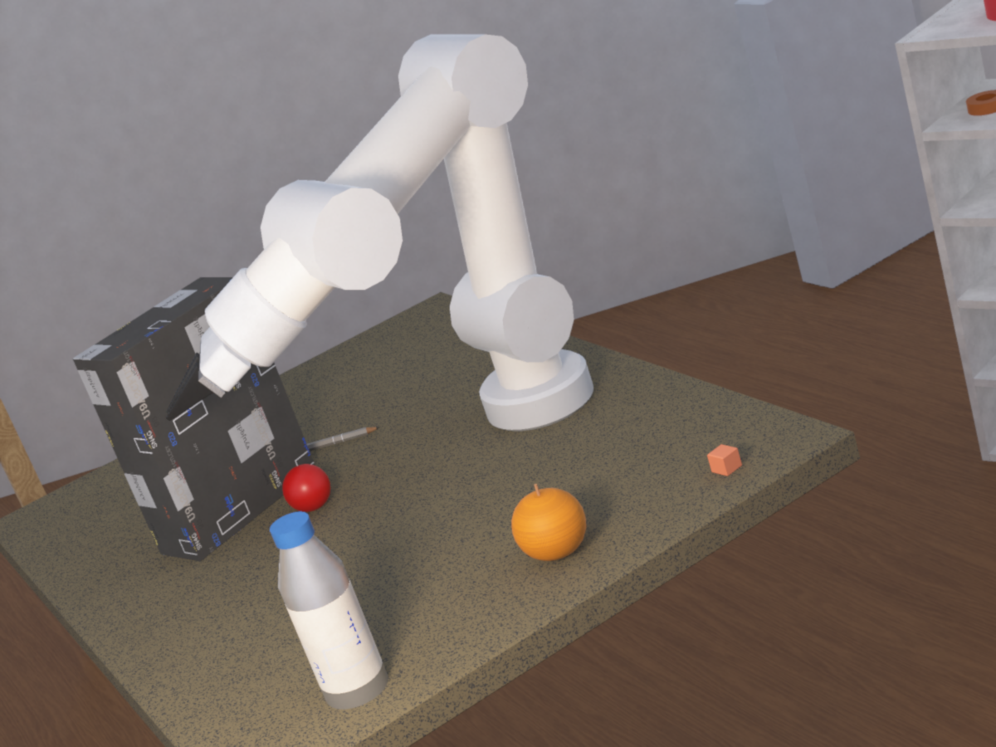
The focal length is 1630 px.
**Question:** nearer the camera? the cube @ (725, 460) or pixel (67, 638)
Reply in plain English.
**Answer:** Going with the cube @ (725, 460).

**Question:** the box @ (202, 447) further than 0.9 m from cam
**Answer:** Yes.

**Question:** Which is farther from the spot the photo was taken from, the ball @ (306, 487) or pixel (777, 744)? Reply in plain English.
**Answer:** Pixel (777, 744) is the more distant one.

